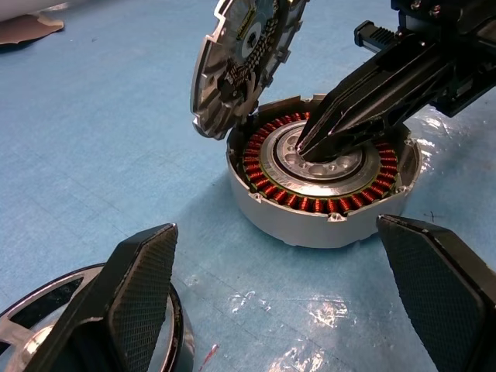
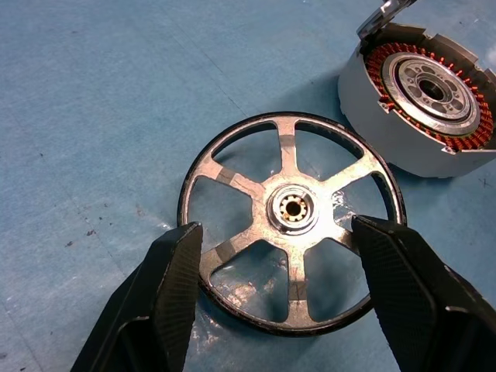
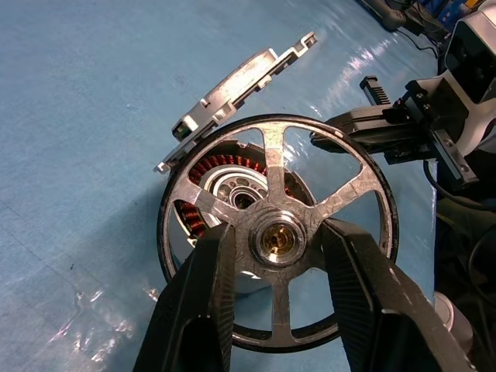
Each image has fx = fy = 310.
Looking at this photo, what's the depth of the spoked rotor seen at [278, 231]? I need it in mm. around 97 millimetres
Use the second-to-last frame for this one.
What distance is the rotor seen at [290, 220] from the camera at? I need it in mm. around 112 millimetres
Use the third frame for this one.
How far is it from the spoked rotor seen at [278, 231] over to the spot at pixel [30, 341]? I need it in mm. around 111 millimetres
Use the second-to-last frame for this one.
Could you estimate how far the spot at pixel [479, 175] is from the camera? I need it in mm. around 182 millimetres
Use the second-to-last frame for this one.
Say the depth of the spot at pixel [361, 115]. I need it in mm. around 151 millimetres
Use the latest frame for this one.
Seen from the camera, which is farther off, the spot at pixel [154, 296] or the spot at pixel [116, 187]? the spot at pixel [116, 187]
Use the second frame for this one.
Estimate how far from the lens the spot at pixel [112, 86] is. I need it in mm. around 144 millimetres
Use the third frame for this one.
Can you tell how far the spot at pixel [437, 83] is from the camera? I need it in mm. around 208 millimetres
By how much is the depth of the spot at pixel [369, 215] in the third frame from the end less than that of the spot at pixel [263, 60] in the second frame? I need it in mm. 54 millimetres
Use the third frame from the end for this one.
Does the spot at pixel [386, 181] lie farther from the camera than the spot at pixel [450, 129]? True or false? false
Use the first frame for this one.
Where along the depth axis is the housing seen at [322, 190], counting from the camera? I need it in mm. around 137 millimetres
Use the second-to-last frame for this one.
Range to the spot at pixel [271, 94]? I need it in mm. around 169 millimetres
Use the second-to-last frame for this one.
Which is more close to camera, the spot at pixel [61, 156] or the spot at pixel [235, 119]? the spot at pixel [61, 156]
